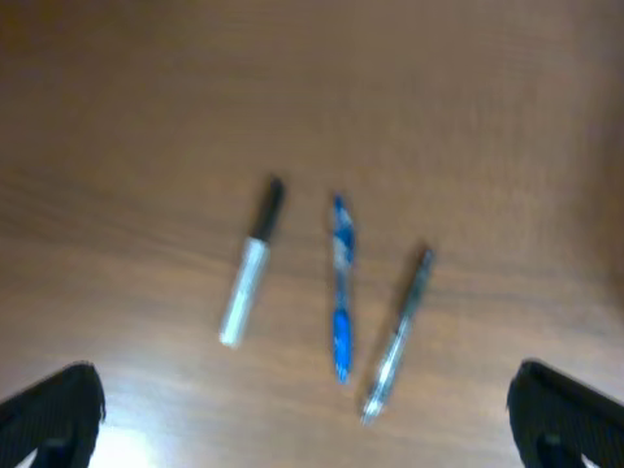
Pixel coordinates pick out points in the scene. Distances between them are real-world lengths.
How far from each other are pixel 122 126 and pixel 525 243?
1.099 ft

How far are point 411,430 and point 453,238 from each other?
0.498 feet

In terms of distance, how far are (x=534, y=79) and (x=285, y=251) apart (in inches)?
9.03

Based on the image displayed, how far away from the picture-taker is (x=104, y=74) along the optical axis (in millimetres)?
355

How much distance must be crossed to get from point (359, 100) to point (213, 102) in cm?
11.8

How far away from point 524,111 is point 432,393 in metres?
0.225

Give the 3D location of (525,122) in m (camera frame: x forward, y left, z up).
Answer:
(0.314, -0.160, 0.083)

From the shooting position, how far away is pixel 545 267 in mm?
312

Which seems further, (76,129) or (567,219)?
(76,129)

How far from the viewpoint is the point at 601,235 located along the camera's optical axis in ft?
1.010

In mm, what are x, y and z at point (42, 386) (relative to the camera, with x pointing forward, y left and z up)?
(79, 51, -29)

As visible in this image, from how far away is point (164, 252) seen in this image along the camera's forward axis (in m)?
0.348

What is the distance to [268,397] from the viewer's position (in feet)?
1.107

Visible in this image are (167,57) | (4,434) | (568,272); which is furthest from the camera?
(167,57)

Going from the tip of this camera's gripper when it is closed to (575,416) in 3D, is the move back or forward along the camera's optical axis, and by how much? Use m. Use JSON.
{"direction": "back", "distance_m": 0.023}

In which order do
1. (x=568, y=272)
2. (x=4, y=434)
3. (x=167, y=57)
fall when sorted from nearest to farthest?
(x=4, y=434) → (x=568, y=272) → (x=167, y=57)

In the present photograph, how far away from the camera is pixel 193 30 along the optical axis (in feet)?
1.134

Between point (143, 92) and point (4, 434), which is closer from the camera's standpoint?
point (4, 434)

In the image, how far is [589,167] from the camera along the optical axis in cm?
30.9

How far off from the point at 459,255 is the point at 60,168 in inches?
13.27

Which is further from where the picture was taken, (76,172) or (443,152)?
(76,172)

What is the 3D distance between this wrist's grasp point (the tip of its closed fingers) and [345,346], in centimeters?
23.2

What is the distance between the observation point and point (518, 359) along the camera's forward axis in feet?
1.032

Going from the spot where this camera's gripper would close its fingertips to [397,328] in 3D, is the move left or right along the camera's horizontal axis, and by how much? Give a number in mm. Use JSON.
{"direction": "right", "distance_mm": 65}

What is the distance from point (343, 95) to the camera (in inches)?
13.02

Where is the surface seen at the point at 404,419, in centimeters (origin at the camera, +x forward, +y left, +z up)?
(32.5, -7.2, -14.3)

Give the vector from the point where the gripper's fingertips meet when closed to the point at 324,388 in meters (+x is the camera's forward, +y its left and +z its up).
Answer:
(0.237, -0.010, -0.087)
